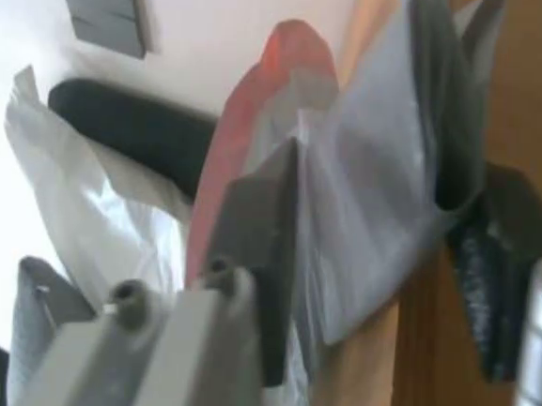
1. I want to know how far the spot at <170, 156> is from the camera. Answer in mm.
699 millimetres
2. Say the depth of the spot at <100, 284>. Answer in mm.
679 millimetres
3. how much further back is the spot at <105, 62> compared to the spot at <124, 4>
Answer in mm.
101 millimetres
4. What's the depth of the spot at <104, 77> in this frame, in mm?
664 millimetres
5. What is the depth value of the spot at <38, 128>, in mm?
652 millimetres
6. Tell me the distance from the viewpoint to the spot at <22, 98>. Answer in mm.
641 millimetres
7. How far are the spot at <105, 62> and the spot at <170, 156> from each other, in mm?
132 millimetres
